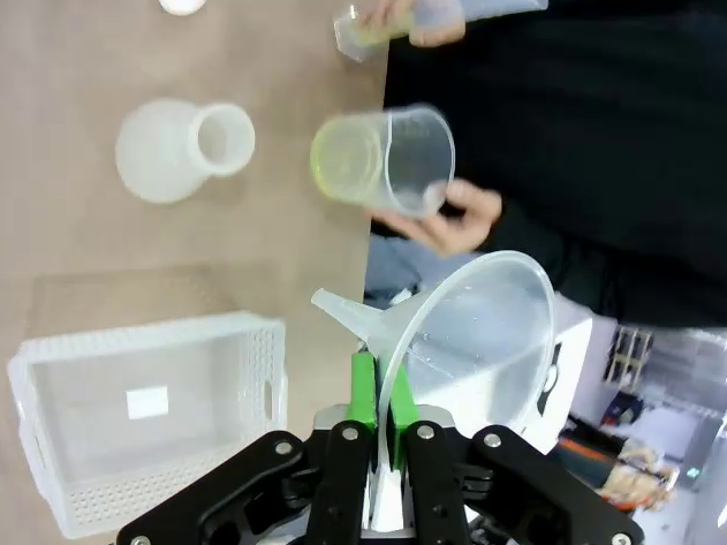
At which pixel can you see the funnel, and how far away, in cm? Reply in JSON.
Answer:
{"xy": [477, 330], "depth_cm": 18.6}

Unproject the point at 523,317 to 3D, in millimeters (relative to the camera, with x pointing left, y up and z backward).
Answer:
(-71, -20, -176)

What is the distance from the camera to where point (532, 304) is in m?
0.173

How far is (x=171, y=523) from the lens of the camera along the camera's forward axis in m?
0.070

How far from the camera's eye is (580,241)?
504mm

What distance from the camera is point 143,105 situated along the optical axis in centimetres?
35.5

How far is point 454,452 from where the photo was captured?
0.105 meters

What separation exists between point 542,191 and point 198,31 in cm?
44.4

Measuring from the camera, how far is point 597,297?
528mm

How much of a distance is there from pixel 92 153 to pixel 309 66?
276 mm

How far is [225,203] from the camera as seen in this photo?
440 millimetres

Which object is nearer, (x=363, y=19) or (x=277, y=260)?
(x=363, y=19)

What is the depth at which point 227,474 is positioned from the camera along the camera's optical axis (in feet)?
0.288

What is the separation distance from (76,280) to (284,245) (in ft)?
0.809

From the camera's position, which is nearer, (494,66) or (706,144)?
(706,144)

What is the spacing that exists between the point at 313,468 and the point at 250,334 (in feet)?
1.307

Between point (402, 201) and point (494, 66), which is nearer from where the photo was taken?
point (402, 201)

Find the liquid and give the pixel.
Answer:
[345, 157]

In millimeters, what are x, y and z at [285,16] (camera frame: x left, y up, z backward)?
(94, 308, -433)
